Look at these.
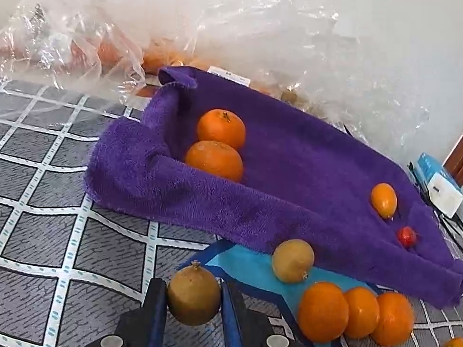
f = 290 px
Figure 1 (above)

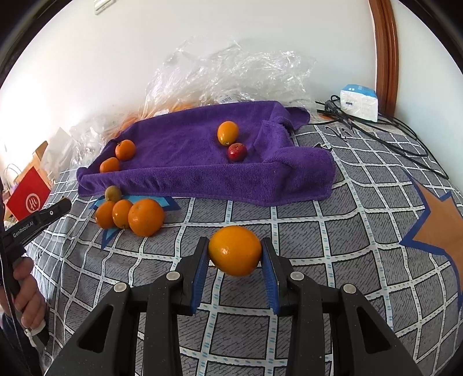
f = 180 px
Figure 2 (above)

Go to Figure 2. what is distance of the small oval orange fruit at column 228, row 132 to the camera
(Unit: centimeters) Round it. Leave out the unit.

24

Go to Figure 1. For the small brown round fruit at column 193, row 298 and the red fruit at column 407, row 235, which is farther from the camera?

red fruit

